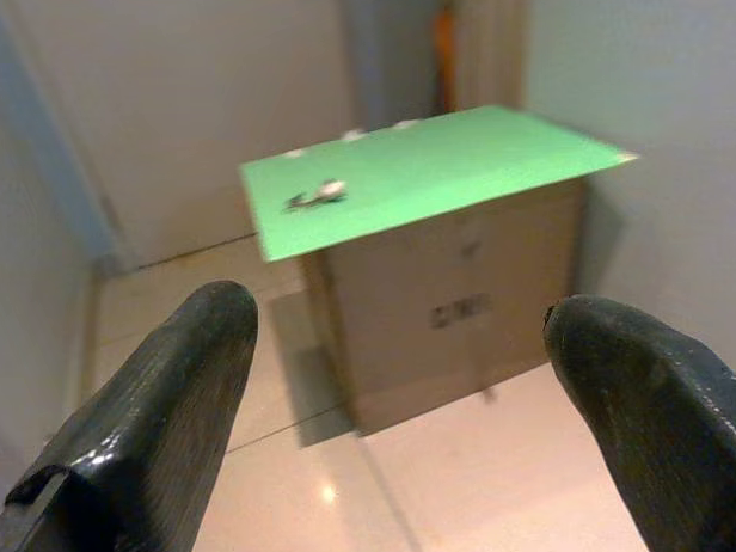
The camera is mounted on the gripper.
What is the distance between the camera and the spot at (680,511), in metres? 0.066 metres from the camera.
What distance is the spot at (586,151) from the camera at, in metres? Maybe 0.823 metres.
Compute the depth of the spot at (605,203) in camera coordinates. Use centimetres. The spot at (605,203) sits about 90.3 centimetres away.
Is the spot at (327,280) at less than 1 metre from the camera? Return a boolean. True
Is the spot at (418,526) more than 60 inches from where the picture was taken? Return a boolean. False
